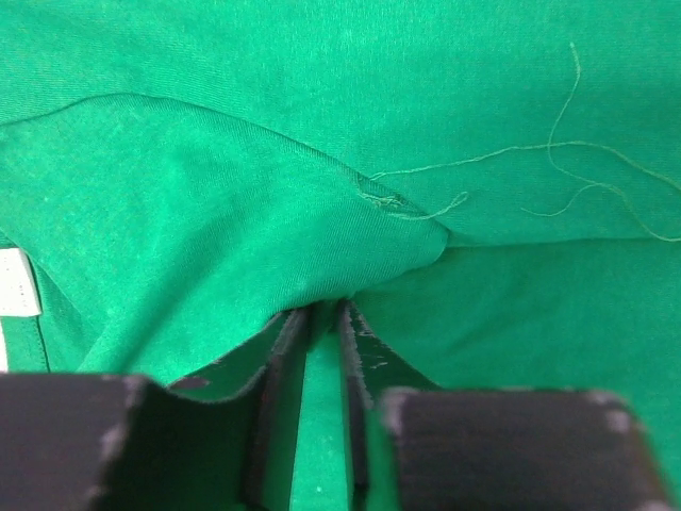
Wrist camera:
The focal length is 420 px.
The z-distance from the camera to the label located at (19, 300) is 18.6 cm.
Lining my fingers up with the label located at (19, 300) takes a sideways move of 13.9 cm to the left.
